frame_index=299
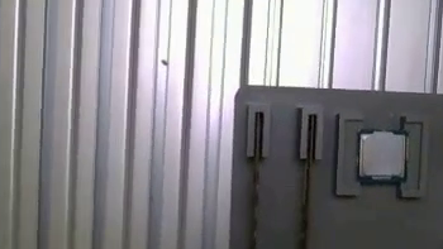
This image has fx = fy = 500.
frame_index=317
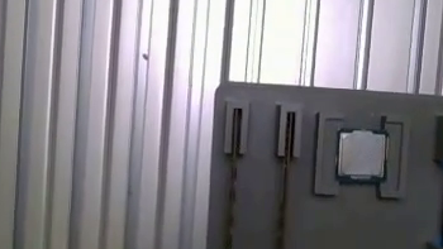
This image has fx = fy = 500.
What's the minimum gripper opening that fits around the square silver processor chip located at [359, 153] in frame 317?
3.4 cm

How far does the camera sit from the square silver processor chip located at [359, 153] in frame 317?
34.7 cm

